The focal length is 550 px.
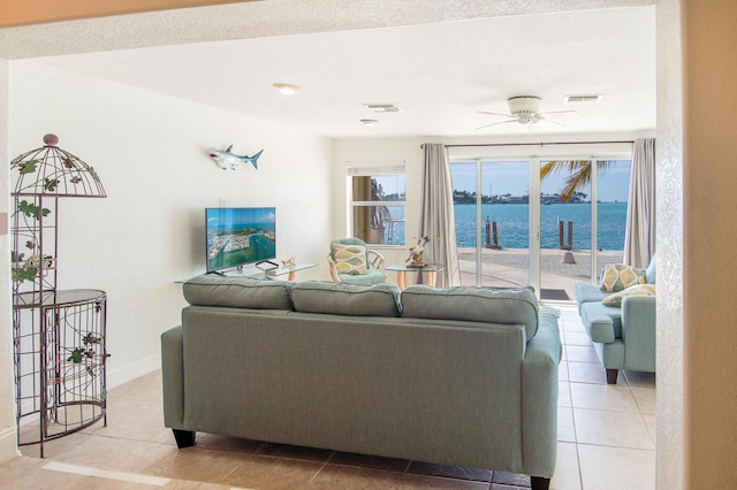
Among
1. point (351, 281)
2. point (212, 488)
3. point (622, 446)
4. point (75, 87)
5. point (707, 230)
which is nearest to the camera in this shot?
point (707, 230)

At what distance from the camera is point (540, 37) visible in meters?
3.11

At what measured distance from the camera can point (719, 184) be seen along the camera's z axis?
1.56 meters

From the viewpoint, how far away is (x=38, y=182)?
136 inches

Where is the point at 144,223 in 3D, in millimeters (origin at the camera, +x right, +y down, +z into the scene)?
(-1766, -168, 4324)

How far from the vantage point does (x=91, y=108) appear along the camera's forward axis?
12.7 feet

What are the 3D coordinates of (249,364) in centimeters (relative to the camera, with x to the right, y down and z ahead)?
(-59, 59, 273)

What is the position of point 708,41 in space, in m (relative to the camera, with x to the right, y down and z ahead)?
(0.96, -0.58, 1.55)

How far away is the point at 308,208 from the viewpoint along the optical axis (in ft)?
23.6

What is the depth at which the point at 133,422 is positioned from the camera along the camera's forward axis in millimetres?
3322

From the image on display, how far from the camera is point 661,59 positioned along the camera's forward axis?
5.99 feet

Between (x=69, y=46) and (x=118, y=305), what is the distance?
220 cm

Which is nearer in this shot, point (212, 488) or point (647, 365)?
point (212, 488)

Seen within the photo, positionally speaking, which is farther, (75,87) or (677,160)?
(75,87)

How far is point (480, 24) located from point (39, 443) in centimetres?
328

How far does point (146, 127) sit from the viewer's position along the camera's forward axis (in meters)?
4.35

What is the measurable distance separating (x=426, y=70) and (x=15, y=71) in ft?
8.52

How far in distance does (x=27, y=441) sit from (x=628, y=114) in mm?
5760

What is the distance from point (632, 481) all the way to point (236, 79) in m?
3.58

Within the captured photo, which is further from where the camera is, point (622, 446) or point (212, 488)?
point (622, 446)

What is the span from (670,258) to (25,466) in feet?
9.71

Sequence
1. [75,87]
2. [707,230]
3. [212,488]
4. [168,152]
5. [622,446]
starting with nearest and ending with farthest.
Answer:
[707,230] < [212,488] < [622,446] < [75,87] < [168,152]

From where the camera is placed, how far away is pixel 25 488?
243cm
